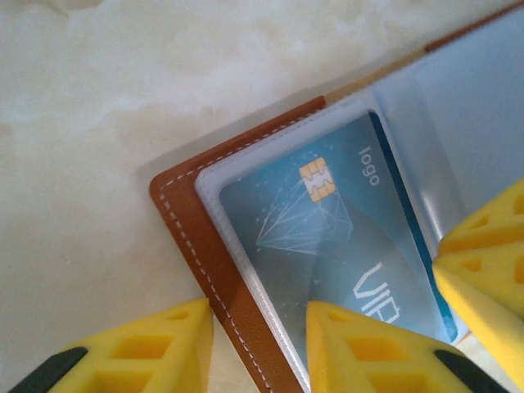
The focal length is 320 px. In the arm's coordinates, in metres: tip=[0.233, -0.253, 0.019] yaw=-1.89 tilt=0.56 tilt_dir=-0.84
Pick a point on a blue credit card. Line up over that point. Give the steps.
Blue credit card: at (322, 219)
Where the gripper would land: (258, 316)
Error right in the image ≈ 0.019 m
Error up in the image ≈ 0.028 m
Image right, in the arm's axes = (cos(yaw), sin(yaw)) = (cos(-1.89), sin(-1.89)) = (-0.314, -0.949)
Image up, in the arm's axes = (-sin(yaw), cos(yaw)) = (0.949, -0.314)
Move = error right * image right + error up * image up = 0.019 * (-0.314, -0.949) + 0.028 * (0.949, -0.314) = (0.021, -0.027) m
New position = tip + move = (0.233, -0.253) + (0.021, -0.027) = (0.254, -0.280) m
Length of the move = sqrt(0.021^2 + (-0.027)^2) = 0.034 m
Lined up before the move (within 0.02 m)? 0.034 >= 0.02, so no
